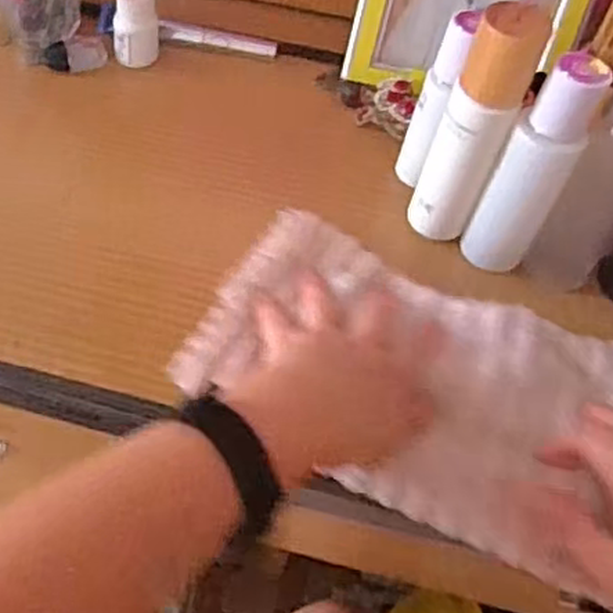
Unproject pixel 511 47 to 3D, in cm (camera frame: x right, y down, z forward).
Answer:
(11.4, -14.7, 44.2)

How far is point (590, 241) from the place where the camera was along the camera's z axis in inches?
21.65

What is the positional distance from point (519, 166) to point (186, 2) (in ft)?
1.176

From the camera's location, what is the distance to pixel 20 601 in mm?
268

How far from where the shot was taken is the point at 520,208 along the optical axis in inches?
21.05

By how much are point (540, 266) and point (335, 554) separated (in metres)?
0.287

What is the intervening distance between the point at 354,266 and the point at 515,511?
0.167 metres

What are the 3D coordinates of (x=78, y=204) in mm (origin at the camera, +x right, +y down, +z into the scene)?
(-192, -86, 630)

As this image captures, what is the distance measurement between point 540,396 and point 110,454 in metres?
0.277

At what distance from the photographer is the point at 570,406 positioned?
0.493 meters

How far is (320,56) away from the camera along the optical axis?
712mm

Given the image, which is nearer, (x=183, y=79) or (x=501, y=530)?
(x=501, y=530)

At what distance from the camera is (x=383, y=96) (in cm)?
61.8

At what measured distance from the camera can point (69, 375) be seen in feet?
1.587

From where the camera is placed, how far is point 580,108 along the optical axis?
45.8 centimetres

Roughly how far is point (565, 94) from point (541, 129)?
2.6 cm

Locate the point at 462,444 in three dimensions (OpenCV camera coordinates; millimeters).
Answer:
(83, 73, 471)

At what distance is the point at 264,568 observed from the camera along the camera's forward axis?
1.113 m

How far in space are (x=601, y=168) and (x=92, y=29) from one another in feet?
1.390
